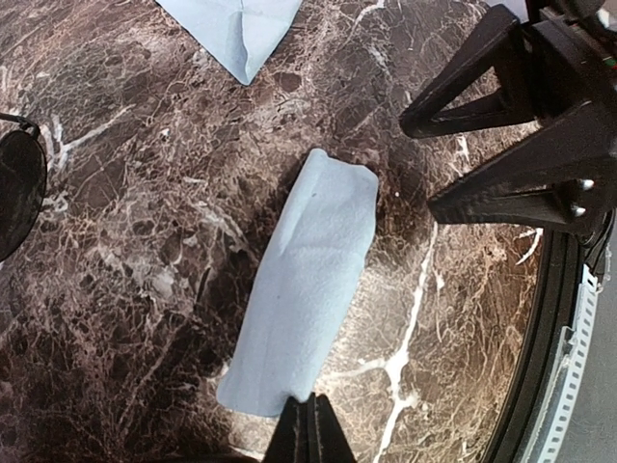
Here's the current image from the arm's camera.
What is the depth value of the rolled cloth at (304,289)? 11.4 centimeters
How far from the spot at (419,347) is the spot at (102,439)? 18.2 centimeters
